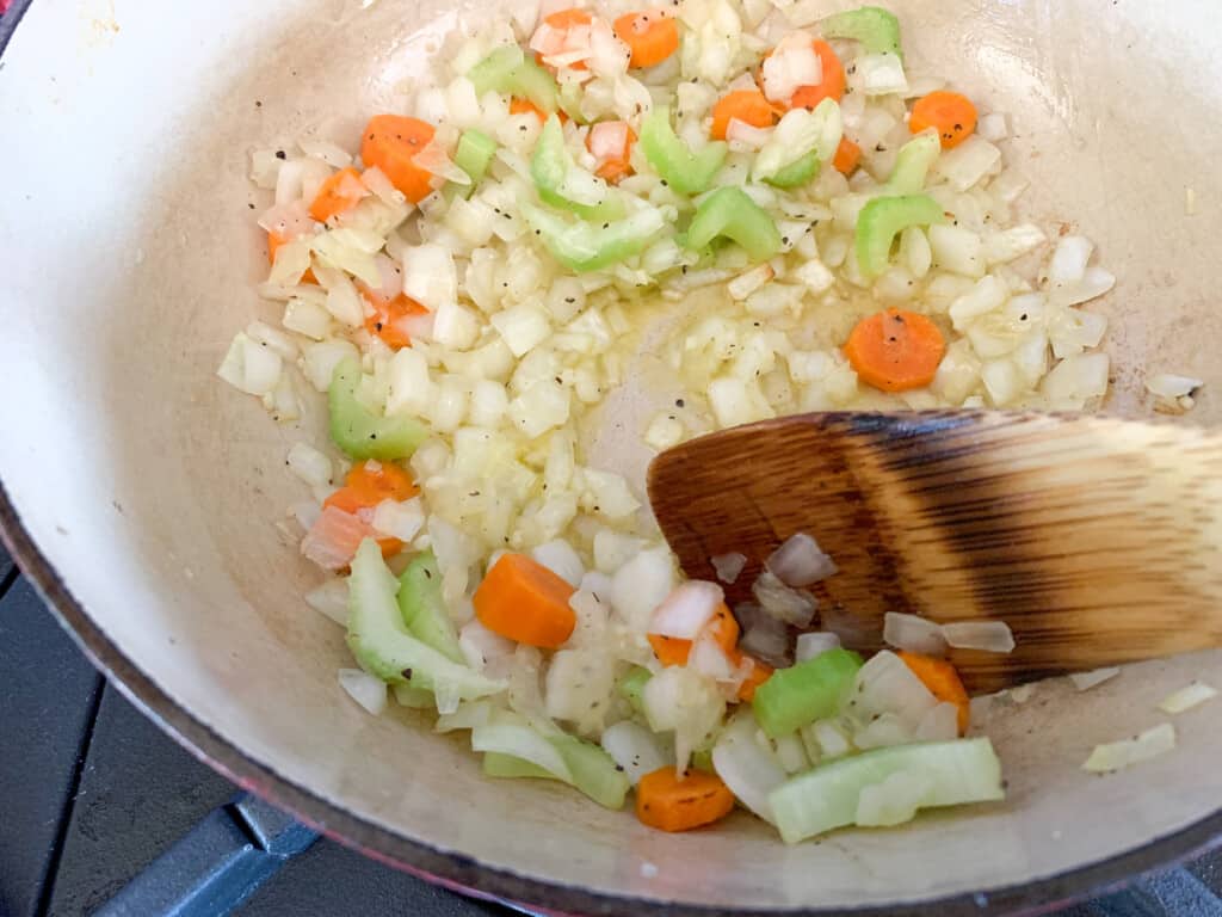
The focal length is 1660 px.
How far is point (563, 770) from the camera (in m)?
0.306
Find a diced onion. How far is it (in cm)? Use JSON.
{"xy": [1131, 750], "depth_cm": 28.6}
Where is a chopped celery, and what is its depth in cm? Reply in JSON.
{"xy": [878, 768], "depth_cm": 29.0}
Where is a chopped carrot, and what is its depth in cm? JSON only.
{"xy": [525, 603], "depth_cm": 33.1}
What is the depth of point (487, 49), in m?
0.397
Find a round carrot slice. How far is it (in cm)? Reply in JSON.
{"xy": [896, 350], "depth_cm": 37.8}
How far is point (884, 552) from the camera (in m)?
0.317
